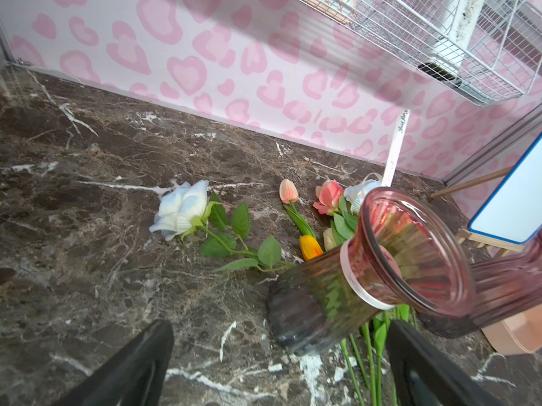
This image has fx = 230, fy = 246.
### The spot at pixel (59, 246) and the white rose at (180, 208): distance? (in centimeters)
13.7 centimeters

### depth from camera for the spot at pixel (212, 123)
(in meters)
0.486 meters

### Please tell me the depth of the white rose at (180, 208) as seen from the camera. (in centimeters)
29.6 centimeters

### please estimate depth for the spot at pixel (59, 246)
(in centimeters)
27.3 centimeters

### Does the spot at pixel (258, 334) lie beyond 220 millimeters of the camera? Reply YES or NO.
YES

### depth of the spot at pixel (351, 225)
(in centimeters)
40.6 centimeters

